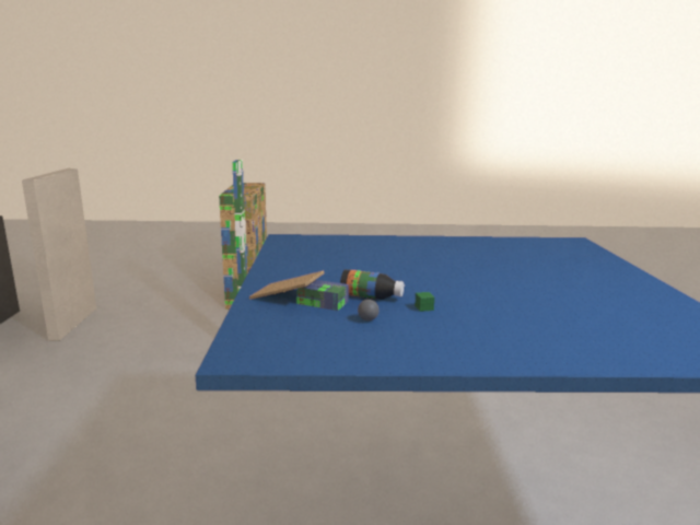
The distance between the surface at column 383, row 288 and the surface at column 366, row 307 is 109 mm.
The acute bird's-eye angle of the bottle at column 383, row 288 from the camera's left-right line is 18 degrees.
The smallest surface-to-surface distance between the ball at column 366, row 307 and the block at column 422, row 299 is 93 mm.
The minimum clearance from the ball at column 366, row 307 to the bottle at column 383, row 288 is 70 mm.
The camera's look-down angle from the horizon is 17 degrees.
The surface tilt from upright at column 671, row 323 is 90 degrees.
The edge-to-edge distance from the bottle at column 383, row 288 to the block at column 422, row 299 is 31 mm.
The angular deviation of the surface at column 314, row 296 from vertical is 0 degrees.
